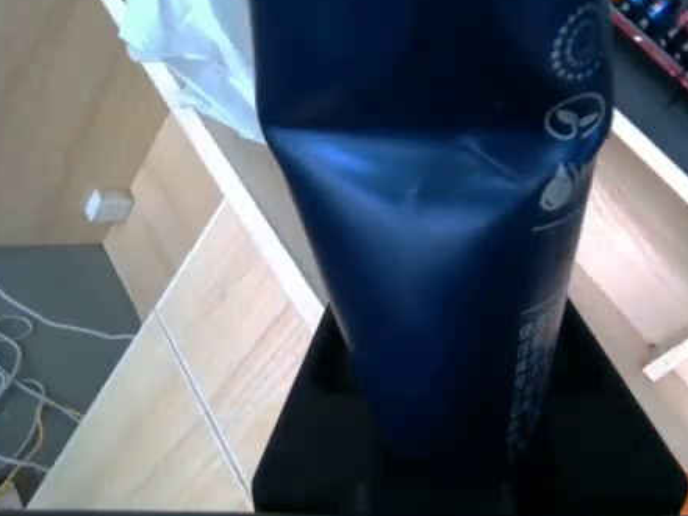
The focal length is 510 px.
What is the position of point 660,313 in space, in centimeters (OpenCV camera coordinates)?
(40.2, 7.1, 61.1)

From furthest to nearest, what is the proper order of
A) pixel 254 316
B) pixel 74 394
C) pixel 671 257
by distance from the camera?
pixel 74 394 → pixel 671 257 → pixel 254 316

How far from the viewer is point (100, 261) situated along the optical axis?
148.2 cm

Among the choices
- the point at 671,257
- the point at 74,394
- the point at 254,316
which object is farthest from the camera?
the point at 74,394

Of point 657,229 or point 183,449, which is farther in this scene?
point 657,229

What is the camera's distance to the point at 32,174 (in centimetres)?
123.0

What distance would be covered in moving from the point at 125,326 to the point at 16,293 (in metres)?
0.25

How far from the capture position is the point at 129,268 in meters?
1.44

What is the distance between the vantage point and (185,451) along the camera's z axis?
368mm

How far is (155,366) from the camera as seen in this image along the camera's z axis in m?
0.39

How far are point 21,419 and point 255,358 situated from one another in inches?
41.26

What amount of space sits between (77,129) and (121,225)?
1.053 feet

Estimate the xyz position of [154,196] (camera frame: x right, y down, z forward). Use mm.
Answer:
(-469, -153, 1345)

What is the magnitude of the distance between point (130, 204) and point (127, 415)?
3.550 feet

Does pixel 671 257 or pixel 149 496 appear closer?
pixel 149 496

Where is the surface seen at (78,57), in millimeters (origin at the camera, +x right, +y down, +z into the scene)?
(-517, -396, 1075)

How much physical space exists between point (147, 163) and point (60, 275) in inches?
14.47

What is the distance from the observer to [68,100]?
113.4 centimetres

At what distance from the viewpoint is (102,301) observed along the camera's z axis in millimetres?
1406

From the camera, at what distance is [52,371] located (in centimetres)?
122.4

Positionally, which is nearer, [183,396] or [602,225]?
[183,396]

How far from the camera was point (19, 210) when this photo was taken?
4.226 ft

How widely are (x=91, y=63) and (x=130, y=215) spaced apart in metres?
0.43
